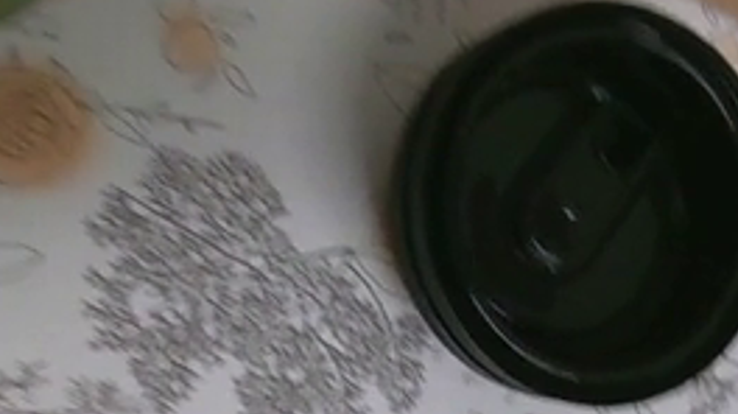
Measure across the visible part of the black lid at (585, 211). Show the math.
True span ≈ 8.7 cm
Edges: (585, 4), (585, 401)
Span in pixels = 401 − 4 = 397 px
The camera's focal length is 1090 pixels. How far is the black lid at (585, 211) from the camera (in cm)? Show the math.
Depth = focal length × true span ÷ span in pixels = 1090 × 8.7 ÷ 397 = 23.9 cm
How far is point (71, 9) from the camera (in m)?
0.24
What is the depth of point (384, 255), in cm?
25.9
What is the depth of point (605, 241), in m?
0.26
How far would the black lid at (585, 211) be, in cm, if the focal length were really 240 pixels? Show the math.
Depth = focal length × true span ÷ span in pixels = 240 × 8.7 ÷ 397 = 5.3 cm
